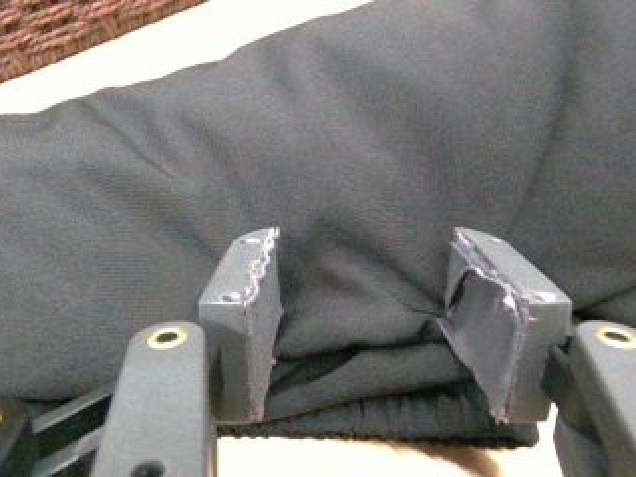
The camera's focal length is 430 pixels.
how far past the spot at [165, 394] is the spot at [100, 50], depth-wise
Give it in cm. Just the number. -> 21.1
How much distance lies between the spot at [201, 150] and the brown woven basket at [38, 30], point to point? Give it in cm. Just the number. -> 23.9
Is the brown woven basket at [38, 30] less than 56 cm out from the lens? -> yes
How far is the spot at [56, 84] from me, looking through this camera? Give it in cm. Just the number. -> 25.7
Less than 6 cm from the camera: is that where the spot at [410, 237] is? -> no
7 cm: is the spot at [354, 342] farther than that from the camera? -> yes
How far away does the spot at [18, 88] sit from the point where this was shot? Give it in cm. Just the number. -> 26.4
